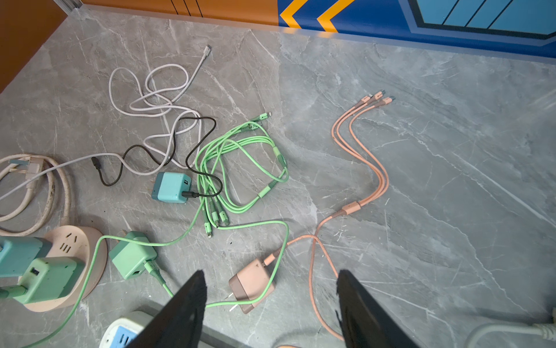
Input: From the camera's viewpoint, is the gripper to the left of the white power strip at [126, 326]? True or false?
Output: False
Input: From the wrist camera's view, toward which side should the small sage-green cube-shaped charger plug at [128, 255] be moved to get in line with the gripper?
Output: Right
Input: Which way in the image should the gripper move, vertically, to back off from the white power strip at [126, 326]? Reply with up or down.
Output: Up
Input: Within the camera frame, is the small sage-green cube-shaped charger plug at [128, 255] situated up or down from the white power strip at [126, 326]?
Output: Up
Input: Along the gripper's pointing axis, does a displacement of 20cm bring the fingertips beyond the plane level with the small sage-green cube-shaped charger plug at [128, 255]? True or false?
Output: True
Input: Would the fingertips undershoot the level of the white power strip at [126, 326] were the gripper moved 3.7cm forward along its axis? True or false?
Output: True
